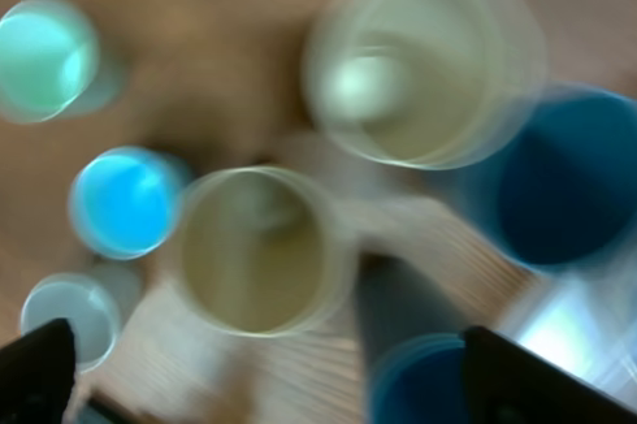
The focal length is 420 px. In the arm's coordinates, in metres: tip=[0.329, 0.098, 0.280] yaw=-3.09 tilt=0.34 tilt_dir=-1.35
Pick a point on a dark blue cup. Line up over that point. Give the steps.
Dark blue cup: pixel (575, 191)
Going straight down, the gripper lands at: (290, 191)
Gap right in the picture ≈ 0.163 m
Gap up in the picture ≈ 0.019 m
Picture right, in the arm's axes = (cos(yaw), sin(yaw)) = (cos(-3.09), sin(-3.09)) = (-0.999, -0.052)
Picture up, in the arm's axes = (-sin(yaw), cos(yaw)) = (0.052, -0.999)
Move = gap right × picture right + gap up × picture up = 0.163 × (-0.999, -0.052) + 0.019 × (0.052, -0.999) = (-0.162, -0.027) m
New position = tip + move = (0.329, 0.098) + (-0.162, -0.027) = (0.167, 0.071) m
Distance to move = √((-0.162)² + (-0.027)²) = 0.164 m
Lined up already (within 0.02 m)? 0.164 ≥ 0.02, so no
